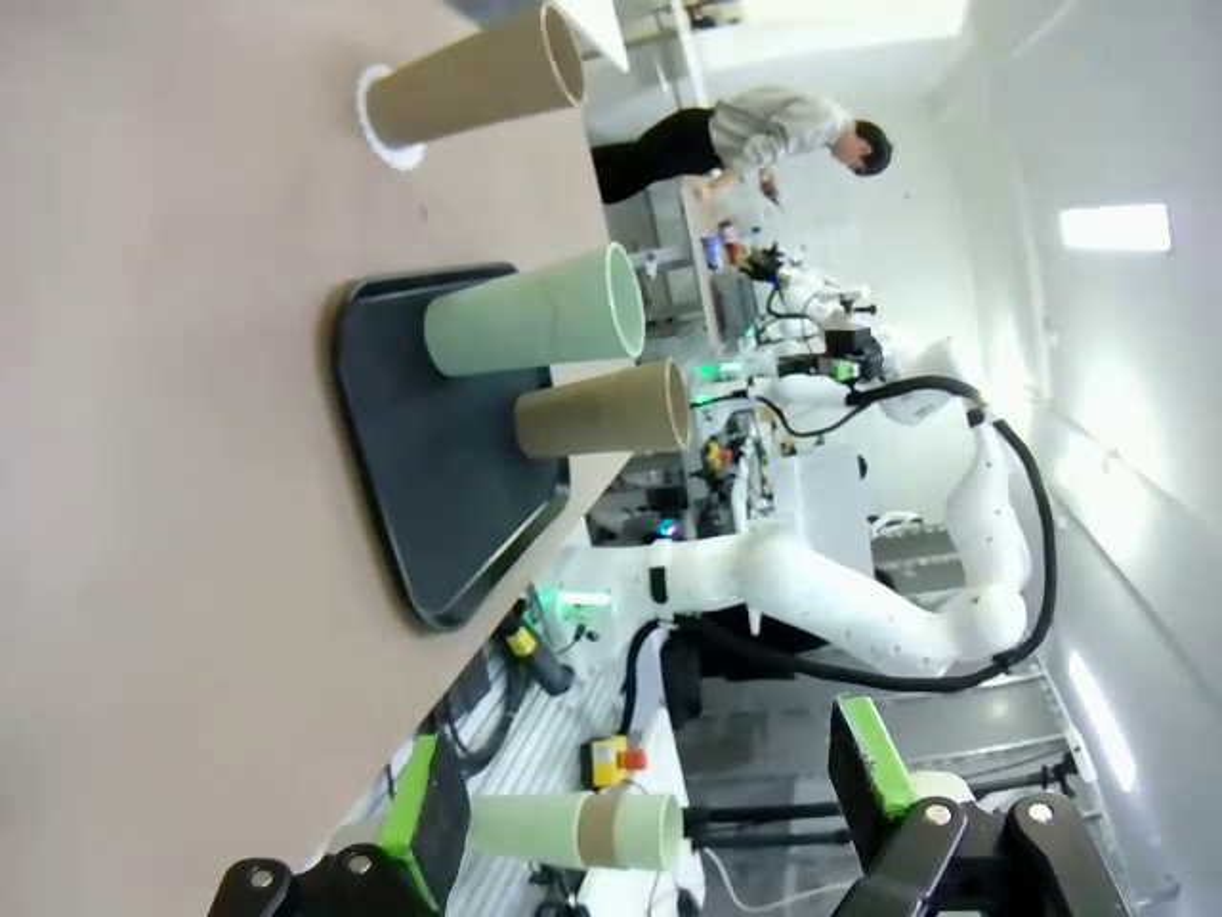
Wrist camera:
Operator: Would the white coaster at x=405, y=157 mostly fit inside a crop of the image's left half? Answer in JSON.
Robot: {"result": "yes"}
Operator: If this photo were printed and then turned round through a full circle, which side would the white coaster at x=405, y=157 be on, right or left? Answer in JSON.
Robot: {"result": "left"}
